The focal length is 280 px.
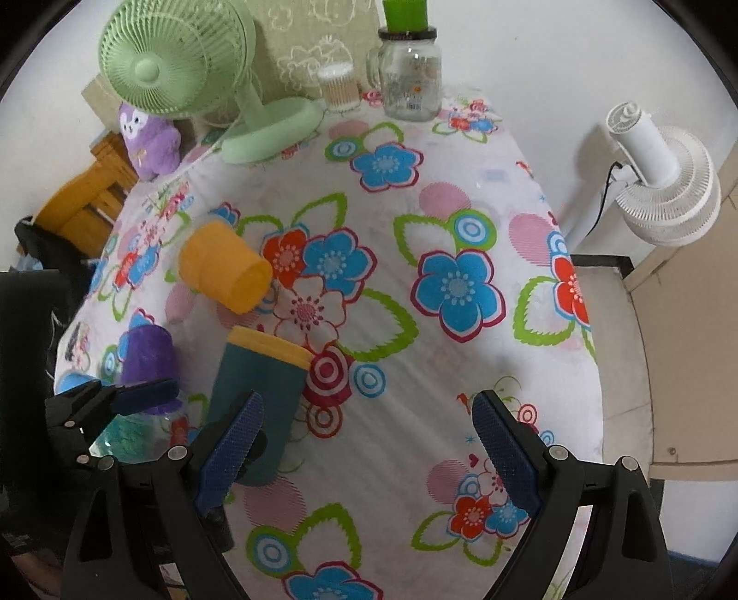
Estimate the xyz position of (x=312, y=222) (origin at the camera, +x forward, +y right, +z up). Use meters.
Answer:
(0.276, -0.056, 0.095)

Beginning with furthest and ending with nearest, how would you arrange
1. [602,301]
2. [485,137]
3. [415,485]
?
[602,301], [485,137], [415,485]

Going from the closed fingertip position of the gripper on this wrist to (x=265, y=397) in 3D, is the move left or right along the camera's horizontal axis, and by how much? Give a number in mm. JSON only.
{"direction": "left", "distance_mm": 66}

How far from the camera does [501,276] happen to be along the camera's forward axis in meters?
0.227

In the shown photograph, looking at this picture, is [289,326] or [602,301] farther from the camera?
[602,301]

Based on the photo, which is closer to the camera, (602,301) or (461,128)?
(461,128)

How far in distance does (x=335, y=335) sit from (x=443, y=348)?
0.087 metres

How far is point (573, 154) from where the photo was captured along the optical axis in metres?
0.453

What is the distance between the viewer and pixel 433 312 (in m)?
0.224

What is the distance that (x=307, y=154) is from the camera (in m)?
0.324

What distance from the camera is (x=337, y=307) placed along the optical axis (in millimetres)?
238

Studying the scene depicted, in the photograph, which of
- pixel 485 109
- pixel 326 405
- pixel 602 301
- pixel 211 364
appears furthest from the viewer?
pixel 602 301

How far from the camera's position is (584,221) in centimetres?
48.7

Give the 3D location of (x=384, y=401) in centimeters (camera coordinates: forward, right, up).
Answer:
(20.5, 1.3, -6.4)

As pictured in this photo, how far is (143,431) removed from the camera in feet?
0.689

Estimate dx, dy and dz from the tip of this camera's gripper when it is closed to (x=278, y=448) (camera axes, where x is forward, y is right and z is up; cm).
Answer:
(4.3, -6.1, -5.4)

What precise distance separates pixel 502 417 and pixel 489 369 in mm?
120

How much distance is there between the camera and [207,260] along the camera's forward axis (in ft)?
0.678

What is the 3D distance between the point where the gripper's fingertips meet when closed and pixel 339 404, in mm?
89

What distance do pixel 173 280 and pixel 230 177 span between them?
0.168m

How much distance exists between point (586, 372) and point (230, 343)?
0.930ft

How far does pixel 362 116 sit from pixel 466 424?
1.345 feet

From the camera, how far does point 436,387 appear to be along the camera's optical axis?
0.667 feet

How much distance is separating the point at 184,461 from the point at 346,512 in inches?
6.34

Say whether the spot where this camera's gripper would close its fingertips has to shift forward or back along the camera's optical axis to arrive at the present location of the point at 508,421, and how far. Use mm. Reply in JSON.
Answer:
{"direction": "back", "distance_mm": 42}

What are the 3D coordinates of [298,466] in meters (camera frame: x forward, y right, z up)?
(0.196, -0.054, -0.118)

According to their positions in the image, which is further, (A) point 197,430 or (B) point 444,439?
(A) point 197,430
